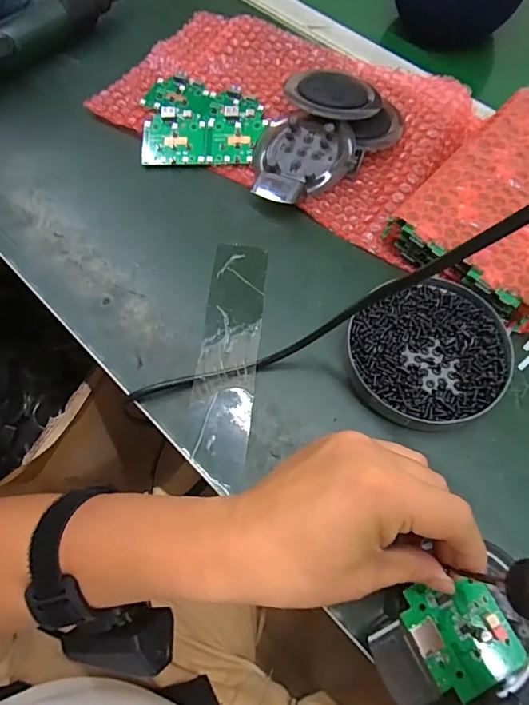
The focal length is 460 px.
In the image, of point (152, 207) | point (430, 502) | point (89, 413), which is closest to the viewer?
point (430, 502)

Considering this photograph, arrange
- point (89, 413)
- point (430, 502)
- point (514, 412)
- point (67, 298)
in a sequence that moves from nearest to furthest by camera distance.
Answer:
point (430, 502) < point (514, 412) < point (67, 298) < point (89, 413)

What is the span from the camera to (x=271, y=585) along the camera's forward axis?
0.207 metres

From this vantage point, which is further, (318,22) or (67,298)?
(318,22)

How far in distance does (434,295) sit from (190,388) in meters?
0.195

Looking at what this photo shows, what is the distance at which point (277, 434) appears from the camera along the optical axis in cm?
31.9

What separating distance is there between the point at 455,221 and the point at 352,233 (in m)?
0.081

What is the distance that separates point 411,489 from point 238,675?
321 millimetres

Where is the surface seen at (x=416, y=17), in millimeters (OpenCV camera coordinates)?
(171, -375, 512)

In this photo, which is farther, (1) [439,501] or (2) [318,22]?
(2) [318,22]

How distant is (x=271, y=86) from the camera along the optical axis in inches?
18.21

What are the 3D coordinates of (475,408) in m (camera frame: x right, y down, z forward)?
(0.141, 0.038, 0.305)

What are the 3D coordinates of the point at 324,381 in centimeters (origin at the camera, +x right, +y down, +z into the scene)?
(4.5, 2.2, 33.7)

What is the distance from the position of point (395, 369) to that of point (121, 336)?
0.206 meters

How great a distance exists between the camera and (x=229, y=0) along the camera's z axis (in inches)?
21.01

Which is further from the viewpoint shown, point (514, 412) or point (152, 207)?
point (152, 207)

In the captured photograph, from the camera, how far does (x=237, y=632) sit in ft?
1.419

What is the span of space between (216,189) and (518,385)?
299 mm

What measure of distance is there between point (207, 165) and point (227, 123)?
0.045 meters

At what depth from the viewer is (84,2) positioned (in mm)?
489

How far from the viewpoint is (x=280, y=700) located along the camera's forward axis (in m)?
0.425

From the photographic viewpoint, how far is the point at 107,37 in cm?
50.3

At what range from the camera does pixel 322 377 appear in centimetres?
33.8
